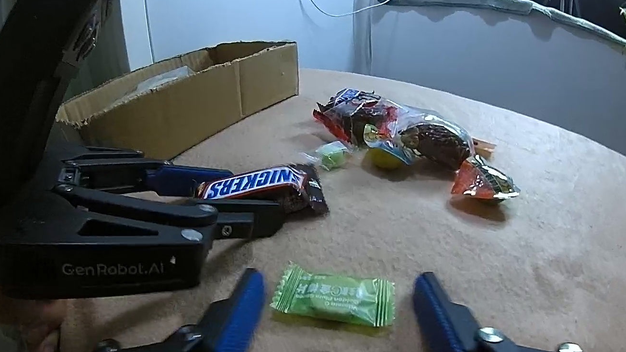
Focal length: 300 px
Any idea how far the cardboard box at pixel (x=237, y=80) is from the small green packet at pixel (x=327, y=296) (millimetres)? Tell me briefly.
Estimated: 216 mm.
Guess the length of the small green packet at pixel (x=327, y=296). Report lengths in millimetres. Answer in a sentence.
My estimate is 49 mm.
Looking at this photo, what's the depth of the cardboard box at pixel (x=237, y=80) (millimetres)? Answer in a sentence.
It's 243 mm away.
